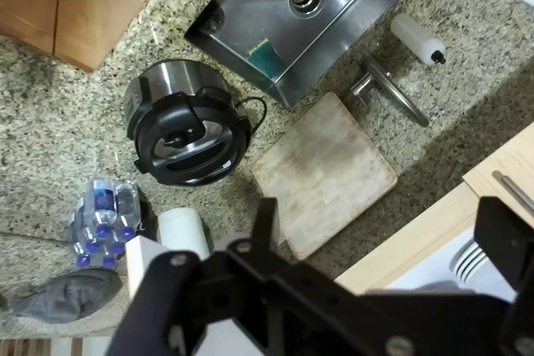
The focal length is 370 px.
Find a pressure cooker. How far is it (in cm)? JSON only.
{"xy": [189, 125], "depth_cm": 70.2}
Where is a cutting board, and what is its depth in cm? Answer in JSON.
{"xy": [326, 170], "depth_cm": 105.6}
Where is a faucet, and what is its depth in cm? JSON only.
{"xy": [394, 91], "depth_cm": 78.2}
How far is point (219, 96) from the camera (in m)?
0.76
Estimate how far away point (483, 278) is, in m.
0.64
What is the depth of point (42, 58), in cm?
74.8
